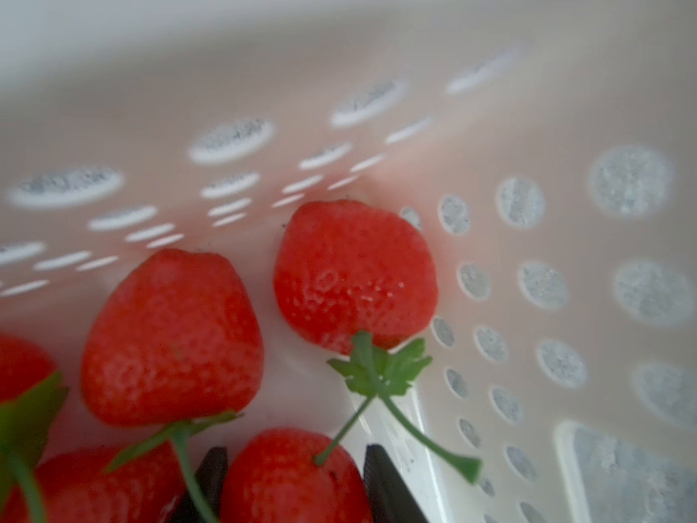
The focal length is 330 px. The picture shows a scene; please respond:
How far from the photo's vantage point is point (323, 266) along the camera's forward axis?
73 millimetres

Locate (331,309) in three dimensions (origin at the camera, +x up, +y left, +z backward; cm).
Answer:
(-1.0, 0.4, -7.4)

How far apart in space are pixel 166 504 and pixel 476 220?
85mm

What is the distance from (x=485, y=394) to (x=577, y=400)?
0.076ft

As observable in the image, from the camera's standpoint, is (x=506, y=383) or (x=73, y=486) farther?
(x=506, y=383)

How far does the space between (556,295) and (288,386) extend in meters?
0.073

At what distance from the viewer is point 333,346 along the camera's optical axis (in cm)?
8.0

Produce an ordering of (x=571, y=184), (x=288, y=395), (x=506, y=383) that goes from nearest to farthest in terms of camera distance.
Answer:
(x=571, y=184) → (x=506, y=383) → (x=288, y=395)

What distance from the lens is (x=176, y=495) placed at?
6.8 cm

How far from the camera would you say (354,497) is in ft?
0.237

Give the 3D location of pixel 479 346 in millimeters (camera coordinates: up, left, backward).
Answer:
(-19, -30, -84)

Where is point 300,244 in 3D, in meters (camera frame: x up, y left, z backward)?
(0.004, 0.012, -0.076)

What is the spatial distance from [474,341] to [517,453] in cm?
2.8

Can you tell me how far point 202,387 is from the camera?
0.064 metres

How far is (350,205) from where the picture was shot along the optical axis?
3.16 inches

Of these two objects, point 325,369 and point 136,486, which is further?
point 325,369

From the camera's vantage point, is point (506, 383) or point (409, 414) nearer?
point (506, 383)

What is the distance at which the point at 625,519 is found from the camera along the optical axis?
15.9 centimetres

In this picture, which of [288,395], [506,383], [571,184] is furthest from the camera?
[288,395]

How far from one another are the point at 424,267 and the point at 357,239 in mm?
17

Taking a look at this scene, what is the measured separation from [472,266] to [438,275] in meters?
0.011

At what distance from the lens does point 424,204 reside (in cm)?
8.0

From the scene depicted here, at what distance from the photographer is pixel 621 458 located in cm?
15.7
